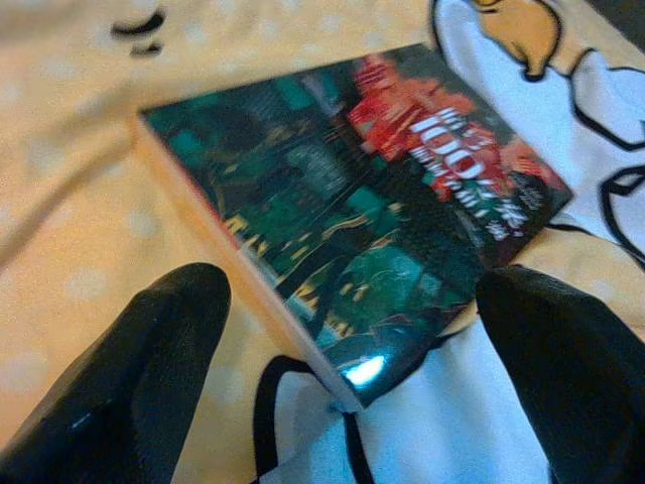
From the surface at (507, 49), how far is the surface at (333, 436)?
Approximately 27.9cm

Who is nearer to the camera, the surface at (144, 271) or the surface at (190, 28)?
The surface at (144, 271)

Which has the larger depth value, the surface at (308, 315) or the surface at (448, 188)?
The surface at (448, 188)

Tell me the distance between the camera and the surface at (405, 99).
Approximately 23.1cm

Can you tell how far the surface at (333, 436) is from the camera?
Approximately 13.5cm

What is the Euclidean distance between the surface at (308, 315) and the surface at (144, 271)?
Approximately 5.8cm

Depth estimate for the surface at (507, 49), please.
Approximately 28.5cm

